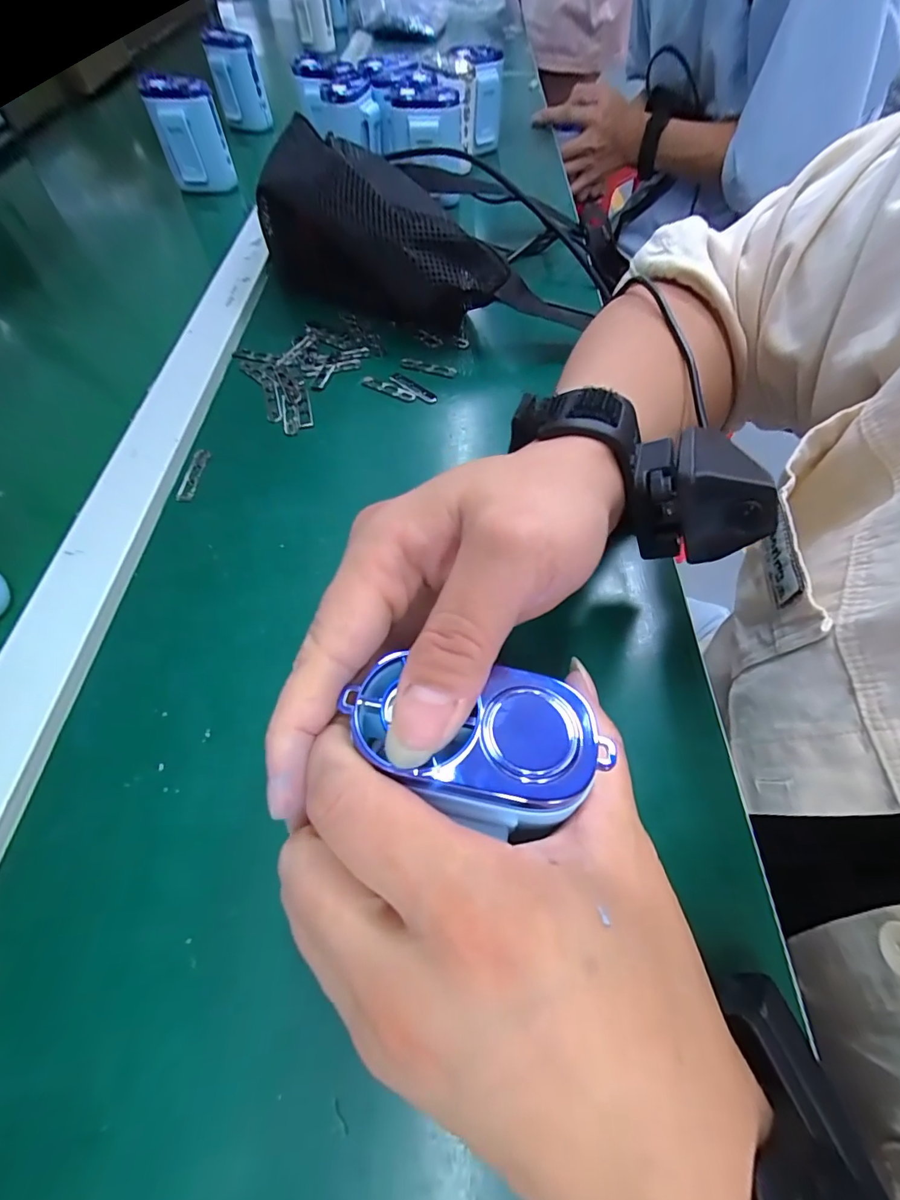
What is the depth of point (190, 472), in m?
0.286
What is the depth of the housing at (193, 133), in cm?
49.5
